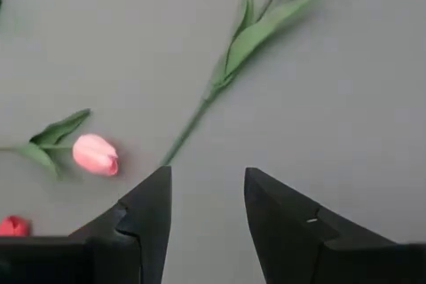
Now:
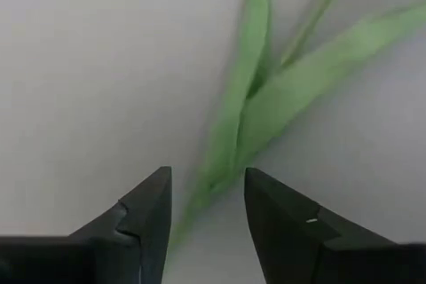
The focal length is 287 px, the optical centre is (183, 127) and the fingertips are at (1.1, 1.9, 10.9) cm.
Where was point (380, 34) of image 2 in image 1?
[288, 9]
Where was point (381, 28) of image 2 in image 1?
[289, 6]
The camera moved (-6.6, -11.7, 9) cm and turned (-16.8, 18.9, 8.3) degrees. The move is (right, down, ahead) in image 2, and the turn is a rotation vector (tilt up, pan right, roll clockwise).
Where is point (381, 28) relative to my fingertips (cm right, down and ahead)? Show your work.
Match in image 1: (289, 6)
Lens distortion: small
With the camera's turn undone = (289, 6) rotated by (16.8, -18.9, -8.3) degrees = (173, -109)
Shift in x = 173 − 381 = -208 px
Pixels from centre = 173 − 183 = -10 px
Depth = (focal length × move right − pixels from centre × move ahead) ÷ shift = (287 × (-6.6) − (-10) × 9) ÷ (-208) = (-1894.2 − (-90)) ÷ (-208) = -1804.2 ÷ (-208) = 8.7 cm
Right of the camera = (x − centre x) × depth ÷ focal length = (381 − 183) × 8.7 ÷ 287 = 6.0 cm
Down from the camera = (y − centre y) × depth ÷ focal length = (28 − 127) × 8.7 ÷ 287 = -3.0 cm
From the fingertips = (right, down, depth) − fingertips = (6.0, -3.0, 8.7) − (1.1, 1.9, 10.9) = (4.9, -4.9, -2.2) cm
Between the fingers? no
